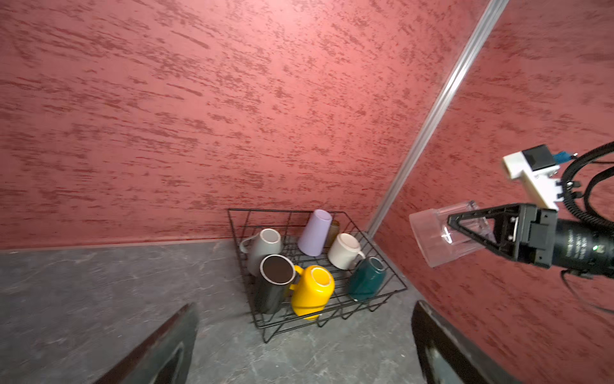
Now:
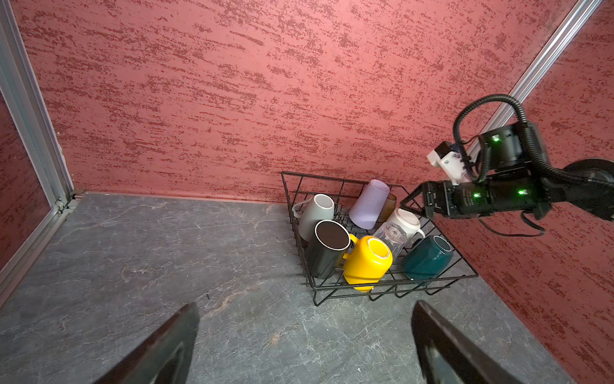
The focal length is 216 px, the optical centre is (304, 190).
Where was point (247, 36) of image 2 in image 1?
[185, 87]
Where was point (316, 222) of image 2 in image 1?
[262, 258]
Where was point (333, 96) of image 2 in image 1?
[273, 138]
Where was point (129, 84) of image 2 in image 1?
[49, 132]
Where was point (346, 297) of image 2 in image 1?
[295, 328]
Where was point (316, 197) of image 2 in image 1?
[262, 232]
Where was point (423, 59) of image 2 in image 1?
[349, 107]
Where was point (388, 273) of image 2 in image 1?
[333, 297]
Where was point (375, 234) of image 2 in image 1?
[322, 260]
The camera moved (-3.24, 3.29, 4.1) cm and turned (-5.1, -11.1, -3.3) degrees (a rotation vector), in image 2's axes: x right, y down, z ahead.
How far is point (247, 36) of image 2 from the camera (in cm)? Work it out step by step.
Same point in image 1: (185, 87)
Lens distortion: small, but non-square pixels can throw off triangulation
Depth ≈ 42.5 cm
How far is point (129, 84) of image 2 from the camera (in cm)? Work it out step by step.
Same point in image 1: (49, 132)
Lens distortion: small, but non-square pixels can throw off triangulation
Depth ≈ 42.4 cm
